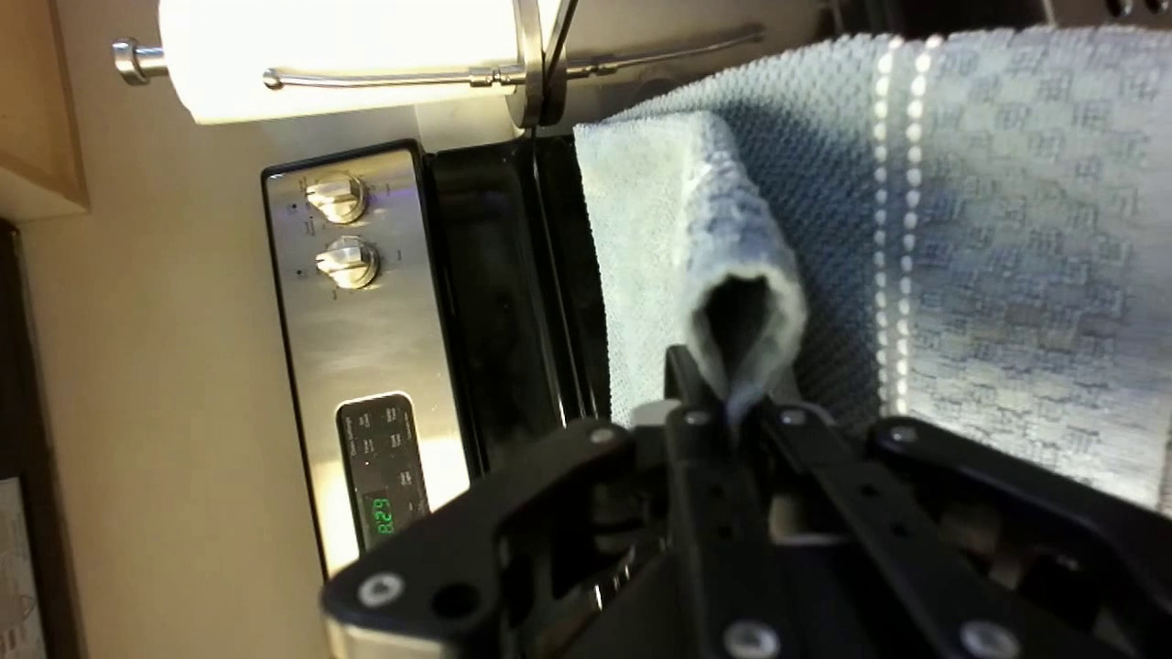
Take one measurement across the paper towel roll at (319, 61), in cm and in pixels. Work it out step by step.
Physical size ≈ 27.8 cm
Edges: (167, 61), (515, 61)
Size in pixels = 515 − 167 = 348 px
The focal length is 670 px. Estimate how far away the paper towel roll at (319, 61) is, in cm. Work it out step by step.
Depth = focal length × physical size ÷ size in pixels = 670 × 27.8 ÷ 348 = 53.5 cm
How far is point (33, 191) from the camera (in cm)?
64.5
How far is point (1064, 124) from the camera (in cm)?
13.8
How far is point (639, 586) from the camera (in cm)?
8.8
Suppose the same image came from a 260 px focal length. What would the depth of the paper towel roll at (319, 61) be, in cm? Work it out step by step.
Depth = focal length × physical size ÷ size in pixels = 260 × 27.8 ÷ 348 = 20.8 cm
